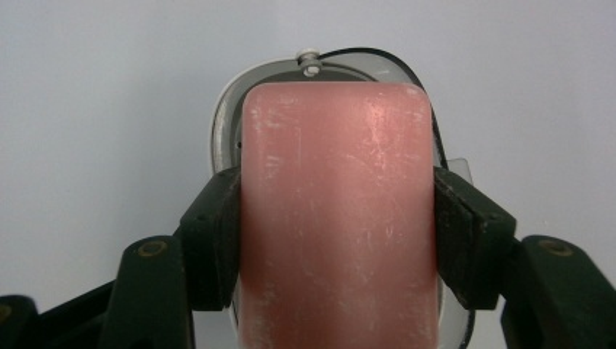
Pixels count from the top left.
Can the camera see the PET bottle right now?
no
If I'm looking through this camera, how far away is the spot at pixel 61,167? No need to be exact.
0.16 metres
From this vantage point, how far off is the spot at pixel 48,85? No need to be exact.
0.17 metres
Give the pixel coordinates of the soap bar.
337,218
